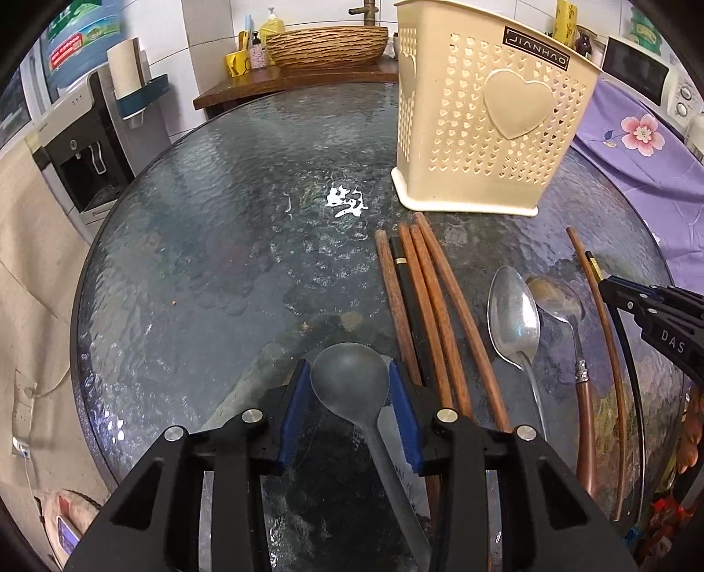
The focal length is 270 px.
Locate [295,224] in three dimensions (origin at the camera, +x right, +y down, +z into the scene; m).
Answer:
(-0.041, -0.052, 0.190)

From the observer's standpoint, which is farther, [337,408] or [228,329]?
[228,329]

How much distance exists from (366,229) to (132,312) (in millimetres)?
185

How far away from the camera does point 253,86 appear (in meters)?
0.542

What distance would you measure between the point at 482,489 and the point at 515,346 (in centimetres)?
10.1

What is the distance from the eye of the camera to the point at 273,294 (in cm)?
15.8

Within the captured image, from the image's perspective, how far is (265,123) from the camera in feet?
1.049

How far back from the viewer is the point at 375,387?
0.383 ft

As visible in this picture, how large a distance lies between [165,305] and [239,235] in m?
0.075

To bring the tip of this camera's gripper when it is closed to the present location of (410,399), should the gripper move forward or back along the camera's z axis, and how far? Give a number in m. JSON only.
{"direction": "back", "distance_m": 0.042}

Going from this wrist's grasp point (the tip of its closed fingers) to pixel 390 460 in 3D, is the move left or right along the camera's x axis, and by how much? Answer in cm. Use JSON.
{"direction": "right", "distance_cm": 1.8}

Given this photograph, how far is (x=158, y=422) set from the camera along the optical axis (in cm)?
11.2

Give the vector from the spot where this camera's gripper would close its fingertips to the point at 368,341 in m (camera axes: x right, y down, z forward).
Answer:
(0.009, -0.011, 0.010)

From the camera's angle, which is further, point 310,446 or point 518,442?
point 310,446

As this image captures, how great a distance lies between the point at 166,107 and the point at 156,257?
832 mm

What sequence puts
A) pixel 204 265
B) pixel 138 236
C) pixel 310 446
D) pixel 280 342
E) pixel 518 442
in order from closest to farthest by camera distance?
pixel 518 442, pixel 310 446, pixel 280 342, pixel 204 265, pixel 138 236

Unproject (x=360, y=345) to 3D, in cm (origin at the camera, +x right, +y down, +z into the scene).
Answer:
(0.4, 2.4, 13.1)

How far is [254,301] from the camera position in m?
0.155

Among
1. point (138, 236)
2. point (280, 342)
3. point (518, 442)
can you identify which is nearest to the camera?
point (518, 442)

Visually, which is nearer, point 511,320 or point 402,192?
point 511,320

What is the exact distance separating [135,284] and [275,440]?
0.183 metres

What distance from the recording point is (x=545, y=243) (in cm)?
18.2

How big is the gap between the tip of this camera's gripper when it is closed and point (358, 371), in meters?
0.015

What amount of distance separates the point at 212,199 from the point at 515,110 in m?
0.255

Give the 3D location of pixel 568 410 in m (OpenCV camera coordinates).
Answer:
(0.129, 0.068, 0.111)

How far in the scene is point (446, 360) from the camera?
5.07 inches

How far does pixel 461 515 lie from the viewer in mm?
40
